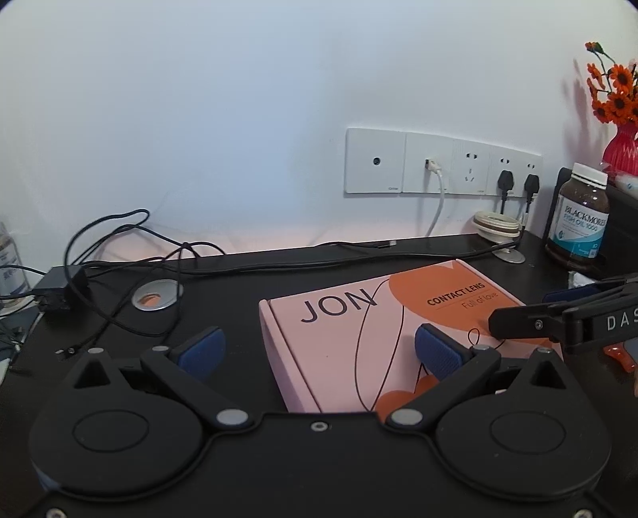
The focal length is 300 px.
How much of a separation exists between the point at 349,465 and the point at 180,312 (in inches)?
10.17

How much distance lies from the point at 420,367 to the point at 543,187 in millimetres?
576

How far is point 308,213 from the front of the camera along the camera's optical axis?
0.401 m

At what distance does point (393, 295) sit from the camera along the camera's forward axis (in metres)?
0.190

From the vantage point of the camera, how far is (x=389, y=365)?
0.140 meters

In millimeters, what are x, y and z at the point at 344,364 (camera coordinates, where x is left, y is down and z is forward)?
(-12, 51, 141)

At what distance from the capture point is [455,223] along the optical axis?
1.516 ft

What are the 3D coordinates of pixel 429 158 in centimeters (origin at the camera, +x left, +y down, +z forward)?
(-16.2, -15.0, 40.0)

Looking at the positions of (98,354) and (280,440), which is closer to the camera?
(280,440)

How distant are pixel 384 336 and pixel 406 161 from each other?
12.24 inches

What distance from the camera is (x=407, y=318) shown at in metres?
0.171

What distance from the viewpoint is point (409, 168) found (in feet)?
1.311

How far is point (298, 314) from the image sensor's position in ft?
0.561

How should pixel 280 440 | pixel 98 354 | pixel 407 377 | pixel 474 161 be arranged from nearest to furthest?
pixel 280 440 → pixel 98 354 → pixel 407 377 → pixel 474 161

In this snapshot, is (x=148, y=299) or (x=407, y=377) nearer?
(x=407, y=377)

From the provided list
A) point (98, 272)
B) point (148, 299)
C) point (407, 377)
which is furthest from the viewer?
point (98, 272)

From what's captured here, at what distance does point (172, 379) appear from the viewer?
0.073 metres

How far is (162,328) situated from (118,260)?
19.4 cm

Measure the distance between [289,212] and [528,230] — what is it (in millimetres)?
494

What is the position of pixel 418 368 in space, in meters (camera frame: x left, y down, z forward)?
(-0.051, 0.055, 0.139)

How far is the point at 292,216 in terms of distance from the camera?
397 mm

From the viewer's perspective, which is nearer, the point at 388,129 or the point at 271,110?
the point at 271,110

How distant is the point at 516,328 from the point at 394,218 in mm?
311
